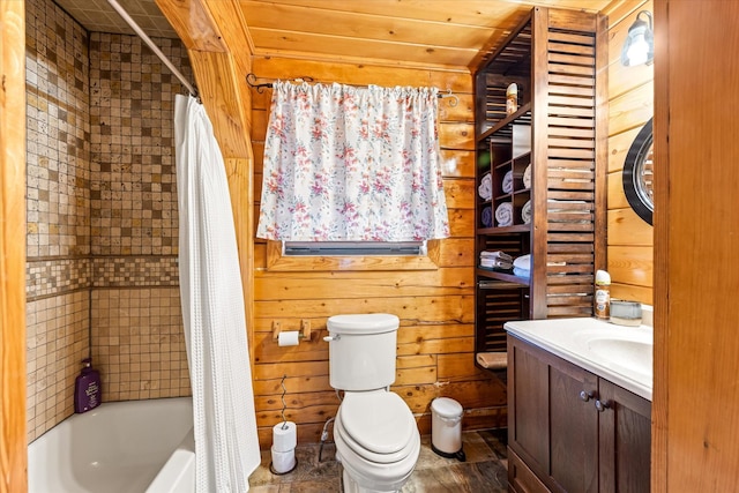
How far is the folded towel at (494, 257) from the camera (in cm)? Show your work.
Endpoints: (479, 256), (513, 258)
True size ≈ 20.3 cm
Size in the image = √((513 - 479)² + (258 - 256)²) = 34 px
Focal length ≈ 300 px
Depth = focal length · true size / size in the image = 300 · 20.3 / 34 = 179.1 cm
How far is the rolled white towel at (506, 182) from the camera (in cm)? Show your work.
Endpoints: (508, 170), (508, 193)
True size ≈ 13.1 cm
Size in the image = 193 - 170 = 23 px
Depth = focal length · true size / size in the image = 300 · 13.1 / 23 = 170.9 cm
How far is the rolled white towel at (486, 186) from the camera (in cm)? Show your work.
Endpoints: (486, 173), (486, 200)
True size ≈ 17.3 cm
Size in the image = 200 - 173 = 27 px
Depth = focal length · true size / size in the image = 300 · 17.3 / 27 = 192.2 cm
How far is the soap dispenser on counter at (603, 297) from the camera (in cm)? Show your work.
Endpoints: (603, 269), (602, 319)
True size ≈ 23.9 cm
Size in the image = √((603 - 602)² + (319 - 269)²) = 50 px
Depth = focal length · true size / size in the image = 300 · 23.9 / 50 = 143.4 cm
